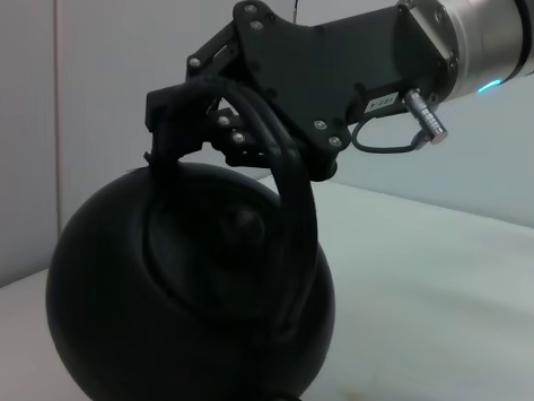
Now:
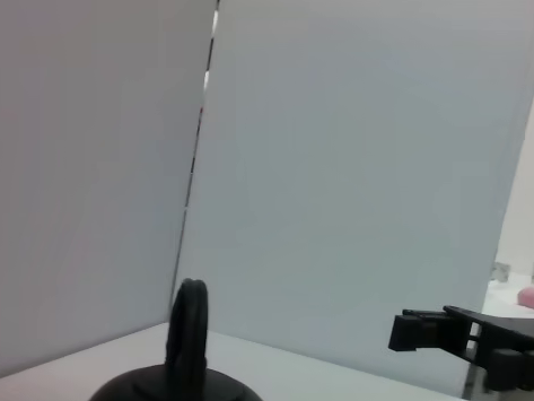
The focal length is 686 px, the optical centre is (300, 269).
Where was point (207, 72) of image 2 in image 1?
out of view
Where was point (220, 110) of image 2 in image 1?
out of view
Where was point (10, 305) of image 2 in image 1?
[134, 158]
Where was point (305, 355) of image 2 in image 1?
[420, 201]
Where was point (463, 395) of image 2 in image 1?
out of view
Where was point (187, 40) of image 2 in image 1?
out of view
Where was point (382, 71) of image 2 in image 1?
out of view
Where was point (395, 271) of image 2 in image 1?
[522, 107]
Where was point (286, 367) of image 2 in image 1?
[403, 215]
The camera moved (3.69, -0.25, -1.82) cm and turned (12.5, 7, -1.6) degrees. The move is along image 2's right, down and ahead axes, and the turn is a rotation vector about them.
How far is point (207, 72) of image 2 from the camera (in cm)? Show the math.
Same point in image 1: out of view, so can't triangulate
Estimated depth ~ 87.2 cm
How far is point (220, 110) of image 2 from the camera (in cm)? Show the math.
Same point in image 1: out of view, so can't triangulate
Estimated depth ~ 87.5 cm
